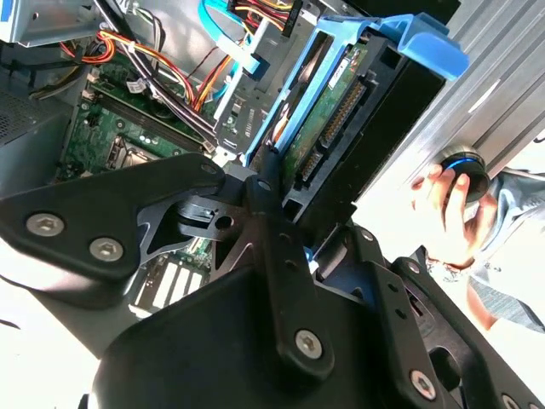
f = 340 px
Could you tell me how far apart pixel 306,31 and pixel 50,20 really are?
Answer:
0.21 m
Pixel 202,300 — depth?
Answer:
0.07 m
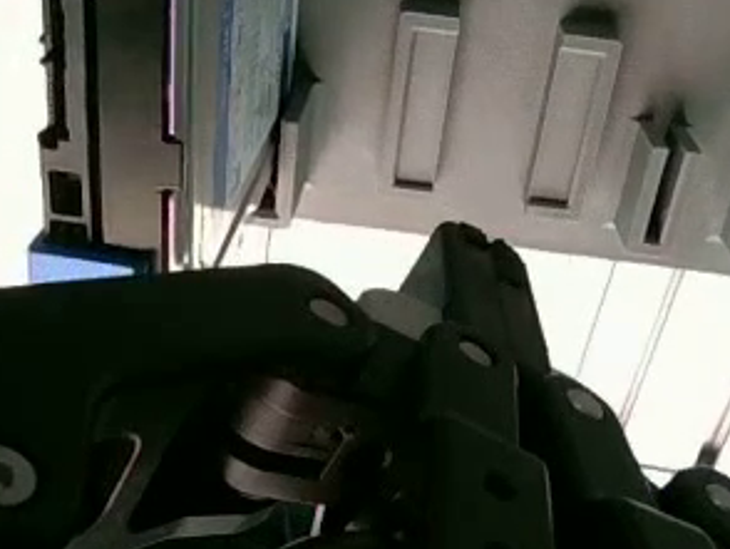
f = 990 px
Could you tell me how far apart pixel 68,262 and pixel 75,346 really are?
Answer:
0.08 m
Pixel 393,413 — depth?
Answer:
0.11 m
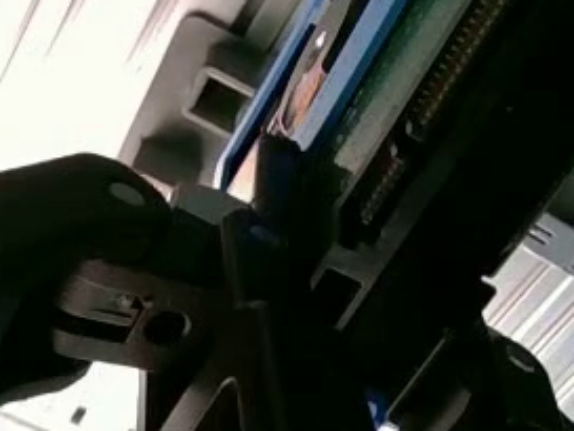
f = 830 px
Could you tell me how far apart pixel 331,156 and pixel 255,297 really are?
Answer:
0.05 m
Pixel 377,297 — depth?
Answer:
0.13 m
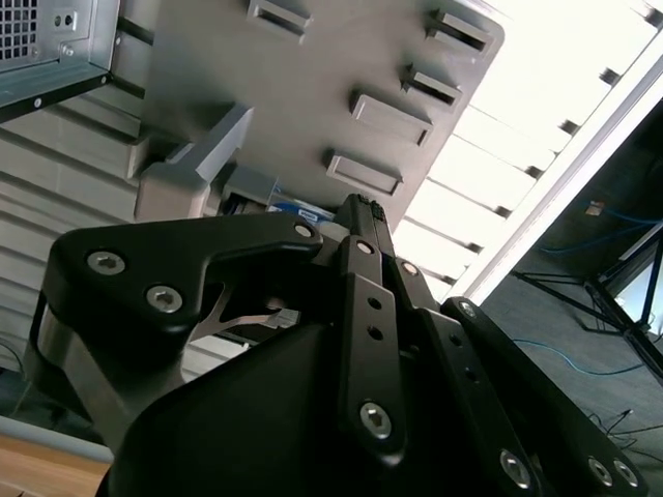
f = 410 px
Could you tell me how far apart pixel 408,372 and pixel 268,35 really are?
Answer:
0.26 m
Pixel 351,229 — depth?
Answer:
0.14 m
